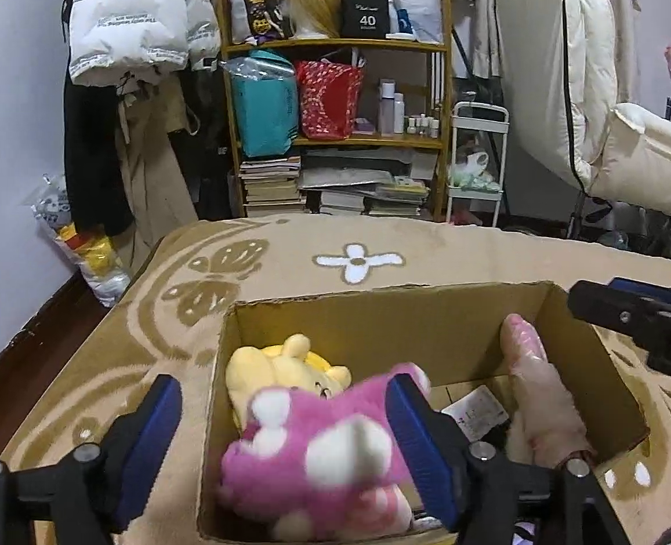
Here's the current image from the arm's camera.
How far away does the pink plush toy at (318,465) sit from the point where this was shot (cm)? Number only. 14.5
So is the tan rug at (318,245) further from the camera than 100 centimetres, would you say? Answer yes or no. No.
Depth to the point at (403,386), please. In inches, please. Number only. 4.1
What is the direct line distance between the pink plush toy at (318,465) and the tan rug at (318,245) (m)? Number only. 0.375
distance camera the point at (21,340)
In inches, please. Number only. 30.4
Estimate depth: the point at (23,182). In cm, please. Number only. 74.0
